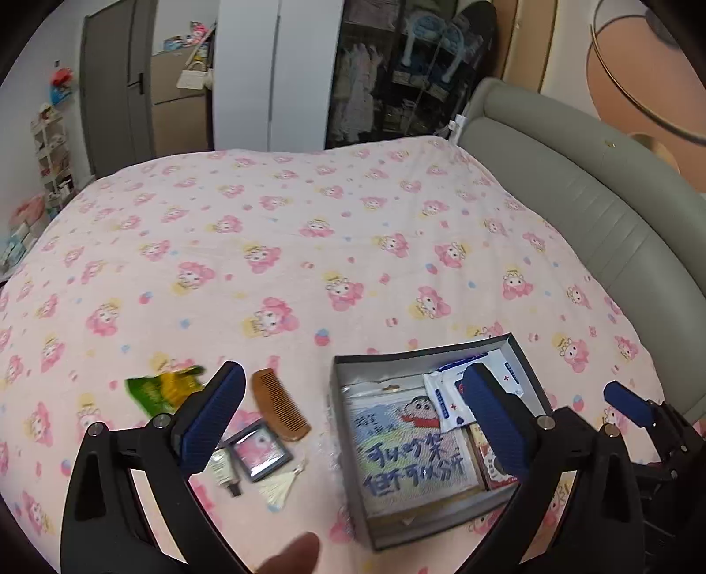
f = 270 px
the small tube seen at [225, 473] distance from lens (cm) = 26
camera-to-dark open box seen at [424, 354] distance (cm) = 36
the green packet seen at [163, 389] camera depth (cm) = 32
